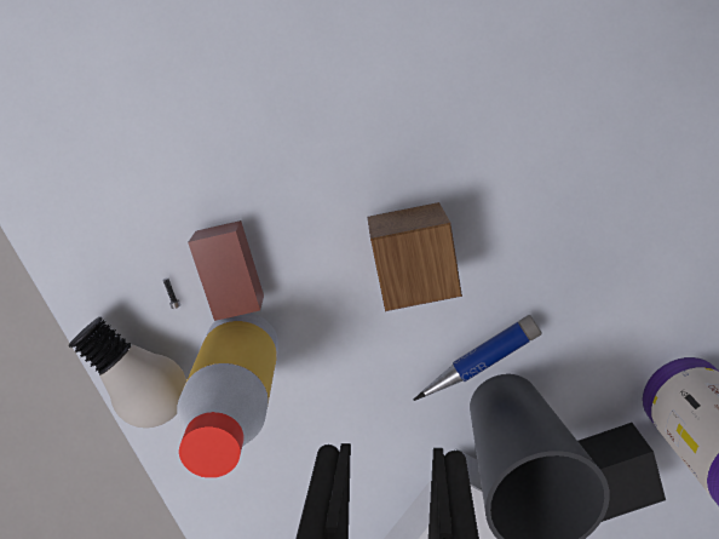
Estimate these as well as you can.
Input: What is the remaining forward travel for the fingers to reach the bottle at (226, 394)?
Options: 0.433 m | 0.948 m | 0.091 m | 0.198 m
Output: 0.198 m
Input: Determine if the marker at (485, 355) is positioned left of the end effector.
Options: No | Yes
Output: No
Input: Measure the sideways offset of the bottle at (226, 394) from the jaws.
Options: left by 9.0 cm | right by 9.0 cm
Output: left by 9.0 cm
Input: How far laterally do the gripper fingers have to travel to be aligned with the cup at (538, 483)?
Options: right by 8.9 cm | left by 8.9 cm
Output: right by 8.9 cm
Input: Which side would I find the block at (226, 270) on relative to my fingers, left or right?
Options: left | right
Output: left
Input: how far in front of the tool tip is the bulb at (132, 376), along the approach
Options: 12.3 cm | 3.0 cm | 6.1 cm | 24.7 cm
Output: 24.7 cm
